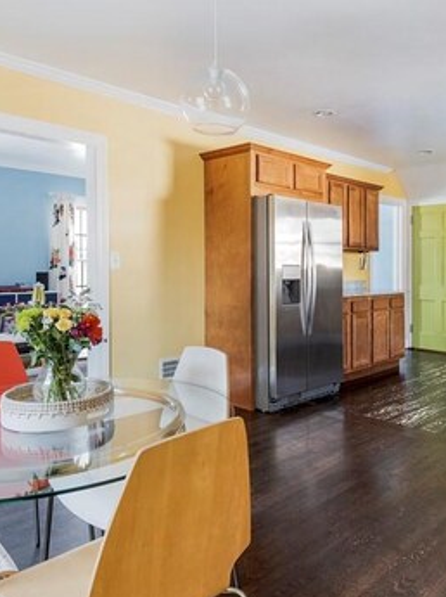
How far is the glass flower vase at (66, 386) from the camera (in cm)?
175.9
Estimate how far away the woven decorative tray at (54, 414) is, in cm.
166.6
